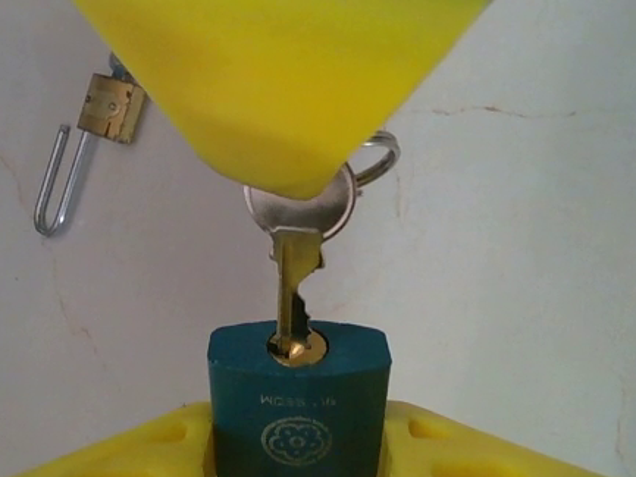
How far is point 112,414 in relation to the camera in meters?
0.240

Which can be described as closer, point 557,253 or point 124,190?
point 557,253

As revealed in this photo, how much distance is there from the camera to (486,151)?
181 millimetres

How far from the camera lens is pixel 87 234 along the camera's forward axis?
0.255 m

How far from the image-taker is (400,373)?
0.614ft

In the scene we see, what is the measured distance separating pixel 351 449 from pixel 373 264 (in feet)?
0.386

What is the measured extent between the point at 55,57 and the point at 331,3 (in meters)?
0.281

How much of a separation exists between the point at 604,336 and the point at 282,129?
141 mm

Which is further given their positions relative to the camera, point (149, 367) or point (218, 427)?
point (149, 367)

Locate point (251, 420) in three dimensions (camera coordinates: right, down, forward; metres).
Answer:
(-0.009, 0.024, 0.077)

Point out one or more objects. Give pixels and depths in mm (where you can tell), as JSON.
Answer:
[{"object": "thin key ring", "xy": [373, 157]}, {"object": "teal padlock", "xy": [297, 411], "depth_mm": 75}]

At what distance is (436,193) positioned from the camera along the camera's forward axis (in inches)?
7.34

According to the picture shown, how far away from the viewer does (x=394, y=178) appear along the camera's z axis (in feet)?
0.634

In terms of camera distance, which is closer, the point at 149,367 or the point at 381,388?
the point at 381,388

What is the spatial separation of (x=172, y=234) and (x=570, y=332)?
0.149 meters

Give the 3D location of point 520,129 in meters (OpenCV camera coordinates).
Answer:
(0.061, -0.033, 0.177)

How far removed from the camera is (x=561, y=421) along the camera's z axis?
166 millimetres

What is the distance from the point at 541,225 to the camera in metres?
0.172
